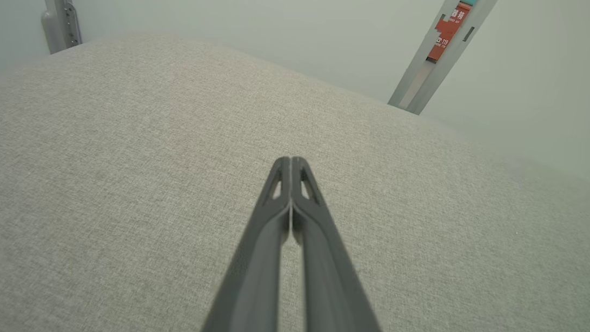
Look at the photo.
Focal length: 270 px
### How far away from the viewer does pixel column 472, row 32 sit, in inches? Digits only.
23.8

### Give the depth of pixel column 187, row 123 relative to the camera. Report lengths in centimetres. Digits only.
25.5

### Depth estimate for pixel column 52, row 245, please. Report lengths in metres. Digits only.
0.151

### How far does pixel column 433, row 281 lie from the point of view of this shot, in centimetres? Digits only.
20.8

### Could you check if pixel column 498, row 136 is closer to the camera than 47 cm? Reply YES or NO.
NO

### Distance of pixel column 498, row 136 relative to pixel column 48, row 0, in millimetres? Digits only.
1258

